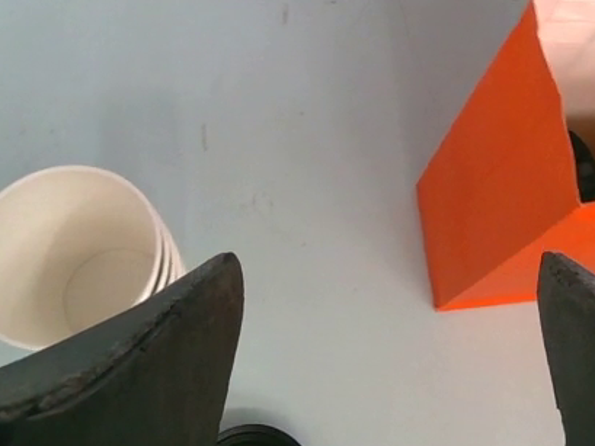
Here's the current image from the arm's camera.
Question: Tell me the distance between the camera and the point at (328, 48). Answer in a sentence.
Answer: The point at (328, 48) lies at roughly 0.568 metres from the camera.

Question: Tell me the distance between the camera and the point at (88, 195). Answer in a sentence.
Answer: The point at (88, 195) lies at roughly 0.341 metres from the camera.

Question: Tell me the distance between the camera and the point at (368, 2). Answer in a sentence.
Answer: The point at (368, 2) lies at roughly 0.586 metres from the camera.

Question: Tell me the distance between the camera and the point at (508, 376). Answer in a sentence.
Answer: The point at (508, 376) lies at roughly 0.489 metres from the camera.

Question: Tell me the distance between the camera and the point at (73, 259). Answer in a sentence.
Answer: The point at (73, 259) lies at roughly 0.399 metres from the camera.

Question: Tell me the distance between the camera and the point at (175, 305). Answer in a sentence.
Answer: The point at (175, 305) lies at roughly 0.113 metres from the camera.

